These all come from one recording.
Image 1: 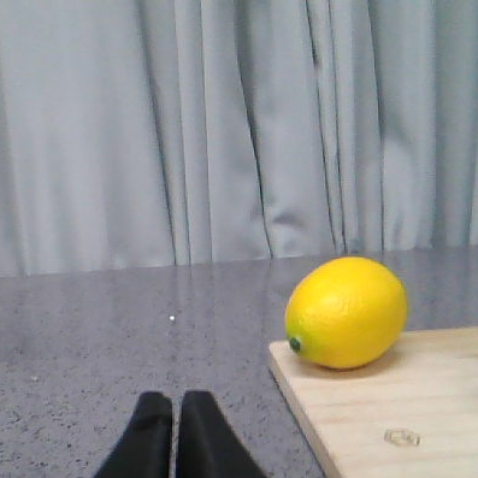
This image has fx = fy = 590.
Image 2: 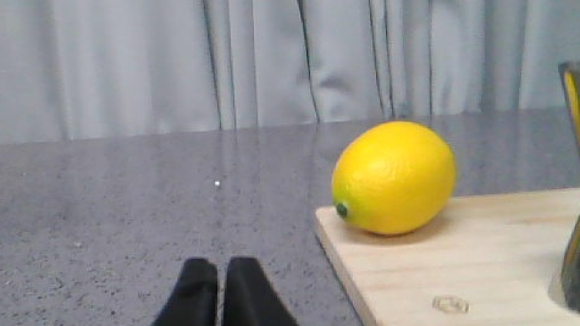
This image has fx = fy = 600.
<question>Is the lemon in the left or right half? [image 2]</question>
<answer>right</answer>
